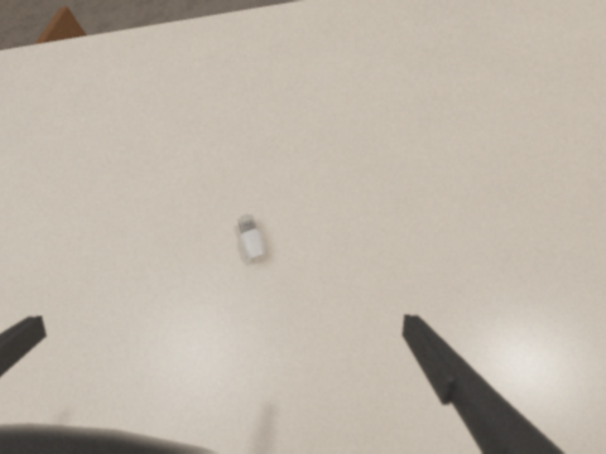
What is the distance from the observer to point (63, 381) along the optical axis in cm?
20.8

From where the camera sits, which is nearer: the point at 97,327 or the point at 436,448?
the point at 436,448

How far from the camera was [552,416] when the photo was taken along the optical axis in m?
0.176

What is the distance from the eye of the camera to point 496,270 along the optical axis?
8.46 inches

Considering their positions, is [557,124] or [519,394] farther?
[557,124]

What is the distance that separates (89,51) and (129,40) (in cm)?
5.7

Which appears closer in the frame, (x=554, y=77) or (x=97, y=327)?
(x=97, y=327)

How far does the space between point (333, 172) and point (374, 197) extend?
3.9 cm

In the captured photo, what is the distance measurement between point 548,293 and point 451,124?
0.466ft

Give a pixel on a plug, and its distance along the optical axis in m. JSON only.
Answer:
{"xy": [251, 238], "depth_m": 0.231}

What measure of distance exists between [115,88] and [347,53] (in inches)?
10.18

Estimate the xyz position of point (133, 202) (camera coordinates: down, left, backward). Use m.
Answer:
(-0.021, 0.147, -0.277)

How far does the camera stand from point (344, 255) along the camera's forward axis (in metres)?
0.231

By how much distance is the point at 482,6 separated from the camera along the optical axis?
34.8 cm

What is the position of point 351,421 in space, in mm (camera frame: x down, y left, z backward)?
(104, -25, -182)

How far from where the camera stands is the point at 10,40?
1.817 metres

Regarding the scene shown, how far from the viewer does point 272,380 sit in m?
0.196

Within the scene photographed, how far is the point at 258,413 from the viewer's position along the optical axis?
0.188 meters
